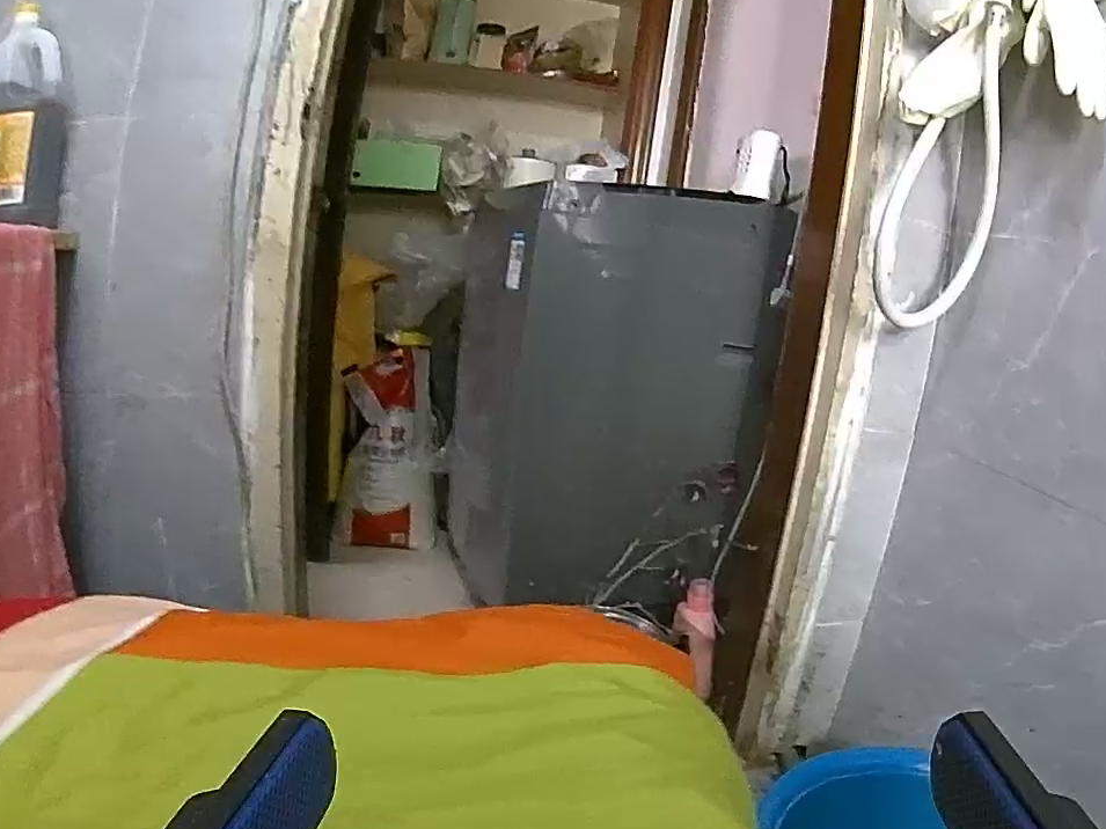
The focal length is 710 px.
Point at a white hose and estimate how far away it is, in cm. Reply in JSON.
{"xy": [940, 306], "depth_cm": 79.0}
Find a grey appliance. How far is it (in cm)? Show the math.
Position in the image: (624, 316)
Edge pixels: (602, 583), (637, 186)
Size in pixels = sqrt((637 - 602)**2 + (583 - 186)**2) = 399 px
Actual size ~ 69.8 cm
Depth = focal length * actual size / size in pixels = 710 * 69.8 / 399 = 124.2 cm
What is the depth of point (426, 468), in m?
1.662
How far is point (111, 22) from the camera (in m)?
0.448
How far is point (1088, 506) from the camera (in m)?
0.662
